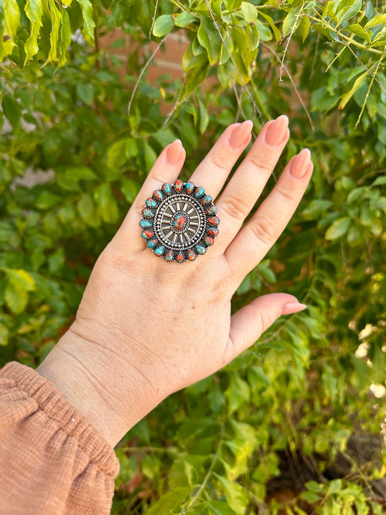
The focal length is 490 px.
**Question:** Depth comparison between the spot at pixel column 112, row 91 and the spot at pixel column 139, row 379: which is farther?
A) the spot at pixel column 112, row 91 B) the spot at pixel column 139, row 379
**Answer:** A

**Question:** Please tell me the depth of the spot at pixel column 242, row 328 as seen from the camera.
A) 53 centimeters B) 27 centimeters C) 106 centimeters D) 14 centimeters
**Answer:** B

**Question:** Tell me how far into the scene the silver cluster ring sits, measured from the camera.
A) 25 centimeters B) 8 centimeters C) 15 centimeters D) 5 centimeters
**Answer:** A

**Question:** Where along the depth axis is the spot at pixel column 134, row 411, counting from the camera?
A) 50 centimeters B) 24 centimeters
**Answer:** B

